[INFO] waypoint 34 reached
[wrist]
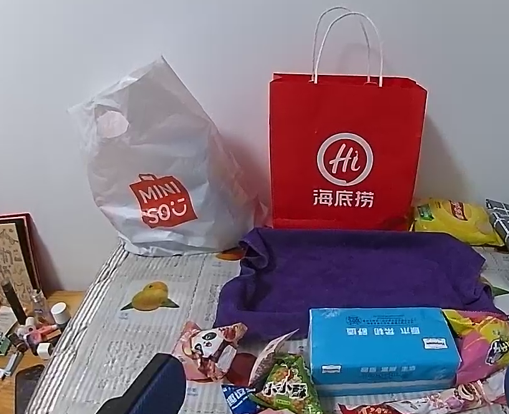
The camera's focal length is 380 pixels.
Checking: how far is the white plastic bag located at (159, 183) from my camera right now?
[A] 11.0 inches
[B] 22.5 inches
B
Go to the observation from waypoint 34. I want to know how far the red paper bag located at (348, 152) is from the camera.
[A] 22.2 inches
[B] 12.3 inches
A
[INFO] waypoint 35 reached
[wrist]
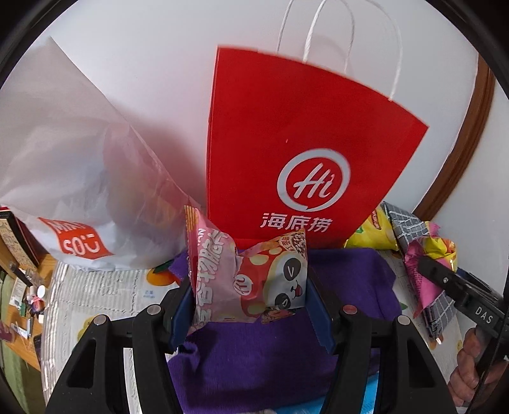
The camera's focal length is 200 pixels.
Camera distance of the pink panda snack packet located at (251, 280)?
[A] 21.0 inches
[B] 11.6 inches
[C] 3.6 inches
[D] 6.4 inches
C
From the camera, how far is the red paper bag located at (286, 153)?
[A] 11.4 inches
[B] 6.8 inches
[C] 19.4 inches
B
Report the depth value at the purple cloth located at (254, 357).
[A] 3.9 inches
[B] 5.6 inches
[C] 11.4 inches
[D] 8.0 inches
D
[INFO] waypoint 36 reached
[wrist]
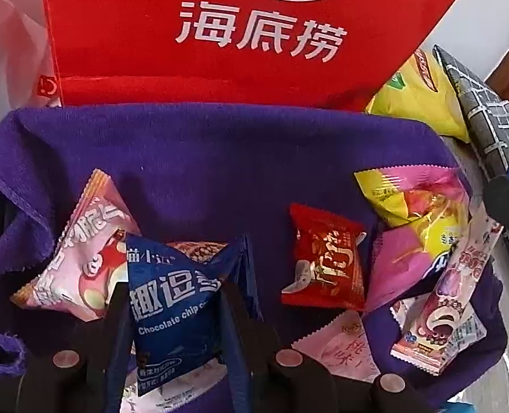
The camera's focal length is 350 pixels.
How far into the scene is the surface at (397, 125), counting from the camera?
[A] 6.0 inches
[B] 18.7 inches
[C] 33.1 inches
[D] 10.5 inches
D
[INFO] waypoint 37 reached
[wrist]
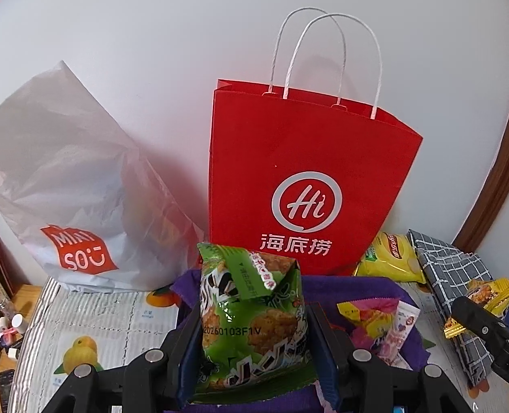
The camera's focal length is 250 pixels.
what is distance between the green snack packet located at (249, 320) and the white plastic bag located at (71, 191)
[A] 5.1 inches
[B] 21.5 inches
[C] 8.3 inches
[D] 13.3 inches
C
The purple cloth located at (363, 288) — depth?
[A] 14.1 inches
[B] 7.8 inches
A
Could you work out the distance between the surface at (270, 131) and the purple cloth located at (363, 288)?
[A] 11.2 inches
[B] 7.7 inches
A
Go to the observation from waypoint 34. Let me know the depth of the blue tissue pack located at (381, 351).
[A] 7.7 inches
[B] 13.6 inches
B
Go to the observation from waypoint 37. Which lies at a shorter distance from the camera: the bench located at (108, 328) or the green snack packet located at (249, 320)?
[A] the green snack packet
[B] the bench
A
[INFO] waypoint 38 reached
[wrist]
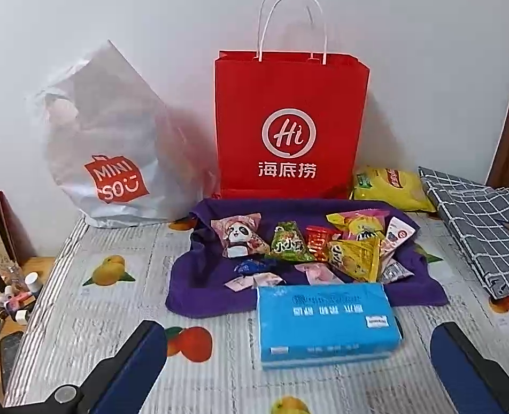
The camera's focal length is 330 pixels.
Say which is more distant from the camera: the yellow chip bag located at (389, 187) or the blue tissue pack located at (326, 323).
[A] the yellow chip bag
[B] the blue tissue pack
A
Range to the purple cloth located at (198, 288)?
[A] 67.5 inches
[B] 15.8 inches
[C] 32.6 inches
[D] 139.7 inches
B
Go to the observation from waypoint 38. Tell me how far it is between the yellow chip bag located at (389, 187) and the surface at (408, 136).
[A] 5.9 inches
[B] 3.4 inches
A
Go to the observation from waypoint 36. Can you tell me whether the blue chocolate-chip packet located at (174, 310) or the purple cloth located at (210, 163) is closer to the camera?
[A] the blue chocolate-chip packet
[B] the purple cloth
A
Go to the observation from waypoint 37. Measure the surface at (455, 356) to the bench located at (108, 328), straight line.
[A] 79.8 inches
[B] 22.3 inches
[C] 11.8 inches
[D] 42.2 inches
B
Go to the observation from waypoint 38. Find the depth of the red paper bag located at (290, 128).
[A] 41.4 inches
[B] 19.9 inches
B
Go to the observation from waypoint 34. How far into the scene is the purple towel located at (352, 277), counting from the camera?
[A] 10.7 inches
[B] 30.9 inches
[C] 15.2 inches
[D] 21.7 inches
D
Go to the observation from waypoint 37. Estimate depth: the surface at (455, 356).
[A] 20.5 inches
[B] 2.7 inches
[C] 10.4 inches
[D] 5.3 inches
C
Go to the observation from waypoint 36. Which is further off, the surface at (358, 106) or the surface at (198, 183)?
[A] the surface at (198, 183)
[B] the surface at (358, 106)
B
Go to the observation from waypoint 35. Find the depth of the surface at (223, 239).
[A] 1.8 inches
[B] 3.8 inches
B
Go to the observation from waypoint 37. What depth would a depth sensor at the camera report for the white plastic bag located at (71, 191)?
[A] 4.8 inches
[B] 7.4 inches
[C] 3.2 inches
B
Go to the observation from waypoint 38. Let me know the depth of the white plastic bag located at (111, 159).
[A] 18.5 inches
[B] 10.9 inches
A
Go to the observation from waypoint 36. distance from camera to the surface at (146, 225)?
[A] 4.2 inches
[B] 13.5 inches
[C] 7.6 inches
C
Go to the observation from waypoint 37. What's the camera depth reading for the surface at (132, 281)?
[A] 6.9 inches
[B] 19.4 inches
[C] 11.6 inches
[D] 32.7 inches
C
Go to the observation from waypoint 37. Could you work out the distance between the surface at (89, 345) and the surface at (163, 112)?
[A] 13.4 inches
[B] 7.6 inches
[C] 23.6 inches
A
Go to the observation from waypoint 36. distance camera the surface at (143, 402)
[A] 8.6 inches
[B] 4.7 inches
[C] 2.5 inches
B
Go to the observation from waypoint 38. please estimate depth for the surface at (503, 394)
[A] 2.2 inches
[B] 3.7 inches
A
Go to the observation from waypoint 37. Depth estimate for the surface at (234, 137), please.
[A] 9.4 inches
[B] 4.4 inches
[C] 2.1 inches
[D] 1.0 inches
A
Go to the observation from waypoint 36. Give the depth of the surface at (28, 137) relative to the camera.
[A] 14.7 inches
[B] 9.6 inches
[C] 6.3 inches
C
